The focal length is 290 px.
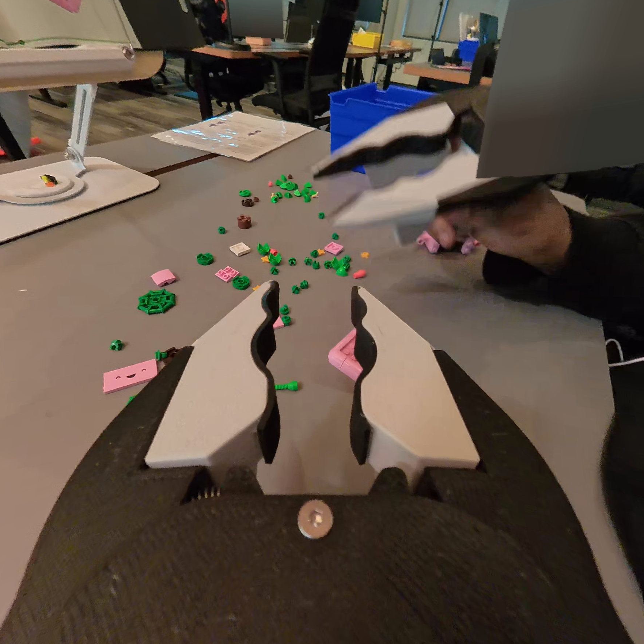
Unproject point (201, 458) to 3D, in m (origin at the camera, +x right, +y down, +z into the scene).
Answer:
(-0.026, 0.029, 0.063)

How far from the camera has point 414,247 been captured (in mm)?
356

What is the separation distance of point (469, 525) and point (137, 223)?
0.40m

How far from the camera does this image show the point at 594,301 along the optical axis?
0.27 m

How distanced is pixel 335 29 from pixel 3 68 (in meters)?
2.24

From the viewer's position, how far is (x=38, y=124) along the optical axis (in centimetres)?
260.2

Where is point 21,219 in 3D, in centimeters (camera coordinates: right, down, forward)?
(-32.4, -11.1, 31.5)

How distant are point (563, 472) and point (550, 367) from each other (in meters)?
0.09

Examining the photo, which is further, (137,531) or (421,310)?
(421,310)

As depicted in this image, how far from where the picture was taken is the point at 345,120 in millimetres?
460

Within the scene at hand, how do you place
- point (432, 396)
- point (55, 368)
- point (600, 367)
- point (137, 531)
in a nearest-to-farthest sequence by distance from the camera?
point (137, 531)
point (432, 396)
point (55, 368)
point (600, 367)

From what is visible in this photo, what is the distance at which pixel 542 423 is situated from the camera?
0.21 meters

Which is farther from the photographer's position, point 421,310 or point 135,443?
point 421,310

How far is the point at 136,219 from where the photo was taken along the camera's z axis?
0.34m

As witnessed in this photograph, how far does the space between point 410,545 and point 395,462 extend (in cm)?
2.1

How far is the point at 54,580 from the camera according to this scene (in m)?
0.05

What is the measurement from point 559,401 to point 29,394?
1.197 ft

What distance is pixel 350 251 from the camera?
0.34m

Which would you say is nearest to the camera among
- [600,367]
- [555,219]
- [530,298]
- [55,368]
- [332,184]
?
[55,368]

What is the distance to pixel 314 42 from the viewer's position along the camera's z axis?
1707 millimetres

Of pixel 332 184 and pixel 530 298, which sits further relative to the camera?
pixel 332 184

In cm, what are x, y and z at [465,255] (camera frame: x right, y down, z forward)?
(17.3, -8.1, 35.5)

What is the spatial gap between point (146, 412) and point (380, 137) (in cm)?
20.7
